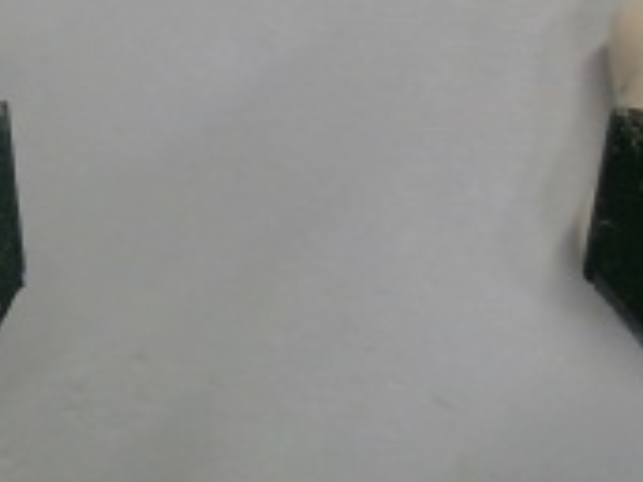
Give the depth of the point at (342, 461) relative to the camera.
Options: 8 inches | 3 inches | 5 inches | 2 inches
Answer: 8 inches
Give the depth of the point at (263, 297) relative to the camera.
Options: 4 inches | 8 inches | 15 inches | 27 inches
Answer: 8 inches
Give the depth of the point at (622, 151) relative to the camera.
Options: 4 inches | 2 inches
Answer: 4 inches
Give the depth of the point at (390, 424) relative to the camera.
Options: 5 inches | 8 inches
Answer: 8 inches
